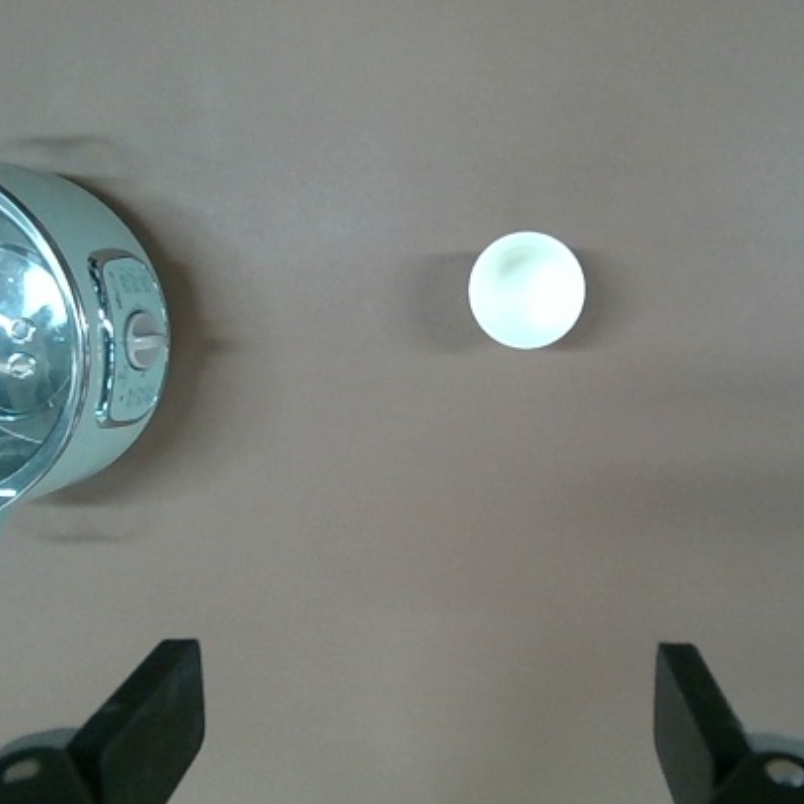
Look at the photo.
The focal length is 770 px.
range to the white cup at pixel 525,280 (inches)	20.2
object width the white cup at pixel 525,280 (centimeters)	7.6
